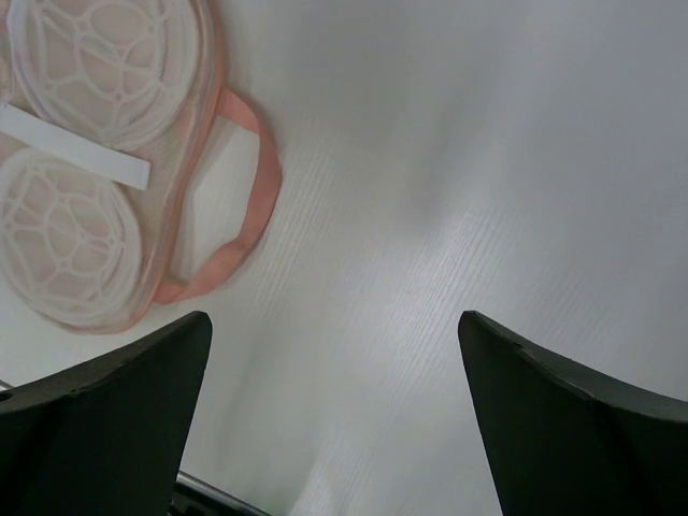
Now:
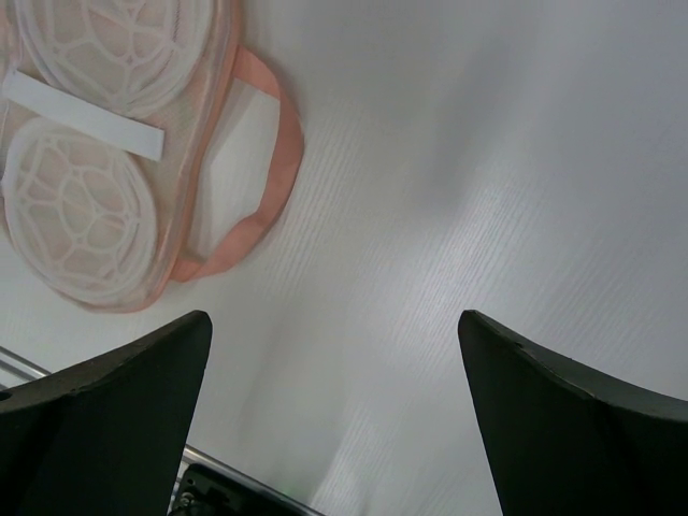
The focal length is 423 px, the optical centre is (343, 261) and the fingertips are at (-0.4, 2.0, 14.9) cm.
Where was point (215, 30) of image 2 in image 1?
[200, 73]
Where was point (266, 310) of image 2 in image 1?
[245, 330]
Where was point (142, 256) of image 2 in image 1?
[126, 279]
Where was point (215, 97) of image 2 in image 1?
[199, 132]
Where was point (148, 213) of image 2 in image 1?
[133, 238]
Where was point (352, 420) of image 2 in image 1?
[327, 435]
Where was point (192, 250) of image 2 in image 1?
[175, 274]
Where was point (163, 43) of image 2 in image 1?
[151, 82]
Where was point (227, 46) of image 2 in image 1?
[211, 87]
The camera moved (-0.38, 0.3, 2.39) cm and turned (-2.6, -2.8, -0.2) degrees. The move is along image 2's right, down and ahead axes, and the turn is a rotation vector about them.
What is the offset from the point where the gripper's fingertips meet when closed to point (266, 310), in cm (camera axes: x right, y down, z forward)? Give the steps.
In image 1: (245, 330)
Lens distortion: small
With the camera's turn undone = (245, 330) rotated by (2.6, 2.8, 0.2) degrees = (267, 310)
Parallax in x = 267 - 266 = 1 px, too small to triangulate
Estimated depth: about 34.9 cm
Right of the camera = (x - centre x) * depth / focal length = (266 - 343) * 34.9 / 423 = -6.4 cm
Down from the camera = (y - centre y) * depth / focal length = (310 - 261) * 34.9 / 423 = 4.0 cm
Offset = (right, down, depth) - fingertips = (-6.4, 4.0, 34.9) - (-0.4, 2.0, 14.9) = (-6.0, 2.0, 20.0) cm
If I closed now, would that point be between the fingertips? no
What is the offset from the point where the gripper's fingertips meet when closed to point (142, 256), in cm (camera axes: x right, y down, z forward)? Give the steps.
In image 1: (126, 279)
Lens distortion: small, but the shift is too small to rely on once the turn is undone
Estimated depth: about 33.0 cm
Right of the camera: about -15.9 cm
Down from the camera: about -0.4 cm
Offset = (right, down, depth) - fingertips = (-15.9, -0.4, 33.0) - (-0.4, 2.0, 14.9) = (-15.5, -2.4, 18.1) cm
If I closed now, would that point be between the fingertips? no
